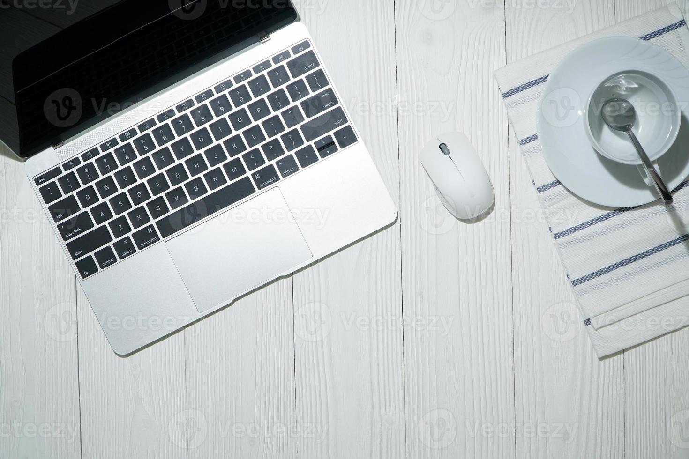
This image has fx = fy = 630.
**Give your best guess for how wide the white wireless mouse is. Use centimetres. Answer in a sentence.**
It measures about 4.6 centimeters.

**Size comparison between the laptop keyboard and the black keyboard key @ (205,207), please. Which is bigger? Tell me briefly.**
Going with the laptop keyboard.

**What is the maximum extent of the shift key @ (89,242), in centimetres? Answer in a sentence.**
I make the shift key @ (89,242) about 4.1 centimeters.

**How big is the laptop trackpad along its longest side, in centimetres? Tell me briefly.**
11.3 centimeters end to end.

